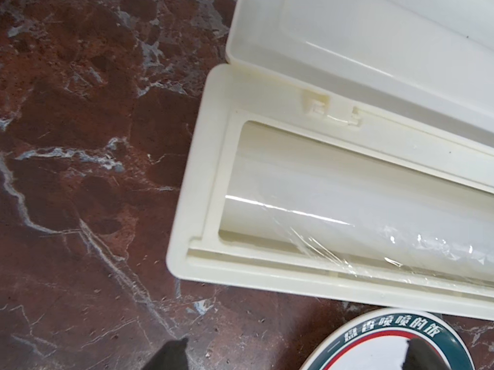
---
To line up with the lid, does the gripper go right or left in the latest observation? right
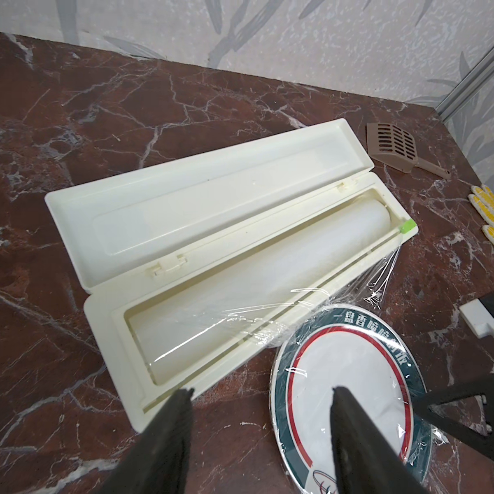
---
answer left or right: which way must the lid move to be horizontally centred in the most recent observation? right
